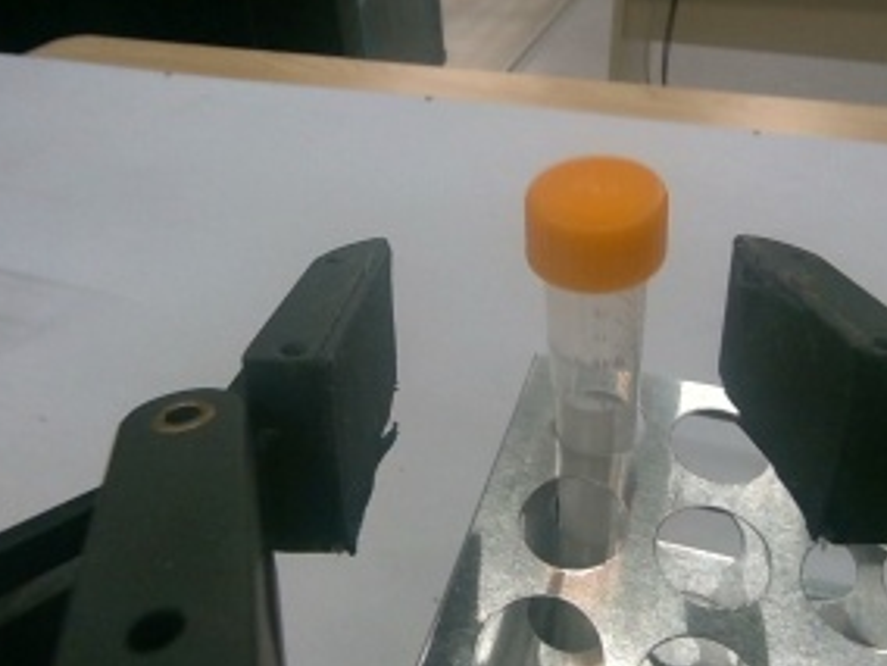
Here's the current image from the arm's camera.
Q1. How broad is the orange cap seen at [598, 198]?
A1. 2.0cm

